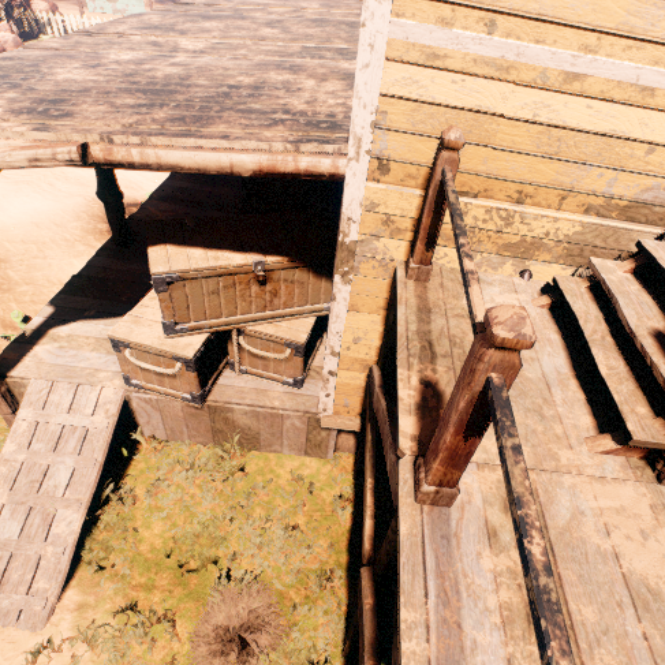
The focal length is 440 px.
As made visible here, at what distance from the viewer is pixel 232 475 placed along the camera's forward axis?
572 cm

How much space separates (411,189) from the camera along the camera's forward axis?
3381 millimetres

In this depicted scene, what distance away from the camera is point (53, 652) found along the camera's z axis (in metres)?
4.42

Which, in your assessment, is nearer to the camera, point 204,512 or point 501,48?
point 501,48

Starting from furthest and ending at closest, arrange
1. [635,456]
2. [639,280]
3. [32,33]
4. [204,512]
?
[32,33]
[204,512]
[639,280]
[635,456]

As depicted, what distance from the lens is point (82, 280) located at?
6909 mm

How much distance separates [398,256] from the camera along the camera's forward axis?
12.4 ft

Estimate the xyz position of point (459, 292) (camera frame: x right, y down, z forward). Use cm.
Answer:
(105, -32, 348)

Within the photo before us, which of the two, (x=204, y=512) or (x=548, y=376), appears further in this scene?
(x=204, y=512)

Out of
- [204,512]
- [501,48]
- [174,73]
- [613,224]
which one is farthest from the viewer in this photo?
[204,512]

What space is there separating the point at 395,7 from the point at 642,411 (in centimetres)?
283

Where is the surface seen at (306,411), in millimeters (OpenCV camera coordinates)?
(-289, 976, 5464)

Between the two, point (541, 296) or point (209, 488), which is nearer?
point (541, 296)

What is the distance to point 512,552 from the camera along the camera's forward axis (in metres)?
1.99

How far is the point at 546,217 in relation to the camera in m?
3.38

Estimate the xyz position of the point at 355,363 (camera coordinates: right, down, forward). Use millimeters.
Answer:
(278, 341, 4761)

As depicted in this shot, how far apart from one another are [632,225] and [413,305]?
6.40ft

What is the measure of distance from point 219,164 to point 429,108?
1620 millimetres

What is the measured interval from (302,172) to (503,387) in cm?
252

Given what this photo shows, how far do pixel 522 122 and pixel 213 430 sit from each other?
491cm

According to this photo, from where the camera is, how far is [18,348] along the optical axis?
584cm

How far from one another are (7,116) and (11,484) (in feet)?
12.1

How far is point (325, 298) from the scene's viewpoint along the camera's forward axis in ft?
17.5
